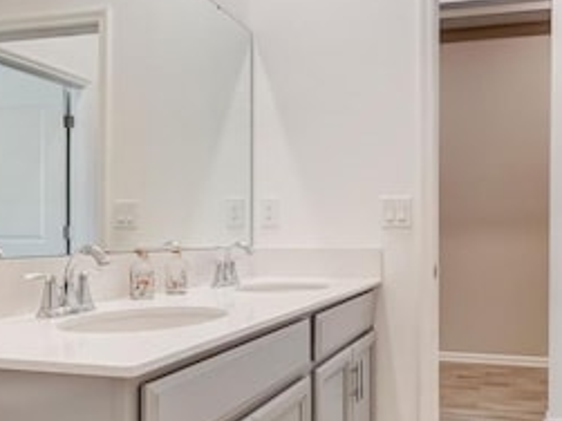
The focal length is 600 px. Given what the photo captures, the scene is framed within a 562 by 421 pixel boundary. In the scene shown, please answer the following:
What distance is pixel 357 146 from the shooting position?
2.30 m

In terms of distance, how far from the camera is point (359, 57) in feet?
7.58

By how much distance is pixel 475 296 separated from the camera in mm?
4283

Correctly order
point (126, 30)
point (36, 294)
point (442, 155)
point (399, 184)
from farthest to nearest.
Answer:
point (442, 155) > point (399, 184) > point (126, 30) > point (36, 294)

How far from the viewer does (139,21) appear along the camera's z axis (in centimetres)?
191

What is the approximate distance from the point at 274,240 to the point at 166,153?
0.61 metres

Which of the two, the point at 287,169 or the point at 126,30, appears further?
the point at 287,169

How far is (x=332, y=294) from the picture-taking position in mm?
1725

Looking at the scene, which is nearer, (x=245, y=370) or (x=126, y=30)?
(x=245, y=370)

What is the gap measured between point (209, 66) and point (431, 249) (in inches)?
41.9

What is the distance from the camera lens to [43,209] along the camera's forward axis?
1.54m

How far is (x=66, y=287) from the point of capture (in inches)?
57.7

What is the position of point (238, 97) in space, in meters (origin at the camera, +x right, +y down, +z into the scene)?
(-0.15, -0.44, 2.43)

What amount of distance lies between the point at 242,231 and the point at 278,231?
0.14 m

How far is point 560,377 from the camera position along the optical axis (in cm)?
284

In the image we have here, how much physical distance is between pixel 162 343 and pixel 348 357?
96 cm

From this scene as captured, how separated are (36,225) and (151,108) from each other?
23.9 inches

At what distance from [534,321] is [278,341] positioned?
3.31 meters

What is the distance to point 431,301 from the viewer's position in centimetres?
219

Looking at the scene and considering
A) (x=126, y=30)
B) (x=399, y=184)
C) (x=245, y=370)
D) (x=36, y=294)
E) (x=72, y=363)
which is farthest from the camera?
(x=399, y=184)

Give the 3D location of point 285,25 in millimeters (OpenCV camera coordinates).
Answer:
(36, -742, 2457)

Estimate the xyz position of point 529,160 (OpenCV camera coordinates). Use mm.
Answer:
(1822, -363, 4146)

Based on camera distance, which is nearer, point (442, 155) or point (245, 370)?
point (245, 370)
